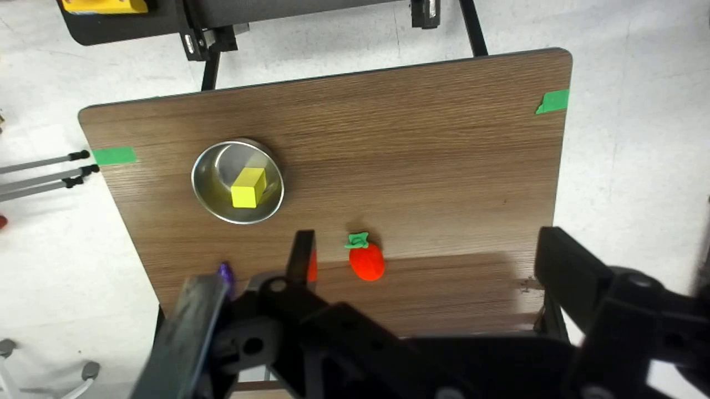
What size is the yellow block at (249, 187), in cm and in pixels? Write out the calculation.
Physical size: about 4.4 cm
Edges: (231, 187), (264, 188)
Size in the image = sqrt((264 - 231)^2 + (188 - 187)^2) = 33 px
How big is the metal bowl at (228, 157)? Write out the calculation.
Physical size: about 11.6 cm
Edges: (196, 196), (279, 169)
Size in the image = sqrt((279 - 196)^2 + (196 - 169)^2) = 87 px
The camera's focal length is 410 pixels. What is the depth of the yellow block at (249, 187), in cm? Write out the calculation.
Distance = focal length * physical size / size in the image = 410 * 4.4 / 33 = 54.7 cm
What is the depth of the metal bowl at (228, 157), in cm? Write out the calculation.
Distance = focal length * physical size / size in the image = 410 * 11.6 / 87 = 54.7 cm
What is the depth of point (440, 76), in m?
0.497
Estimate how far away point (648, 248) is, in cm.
145.7
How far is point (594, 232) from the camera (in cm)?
142.9
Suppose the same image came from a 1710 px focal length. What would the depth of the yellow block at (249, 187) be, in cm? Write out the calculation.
Distance = focal length * physical size / size in the image = 1710 * 4.4 / 33 = 228.0 cm
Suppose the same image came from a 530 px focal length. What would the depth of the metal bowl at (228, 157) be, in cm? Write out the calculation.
Distance = focal length * physical size / size in the image = 530 * 11.6 / 87 = 70.7 cm
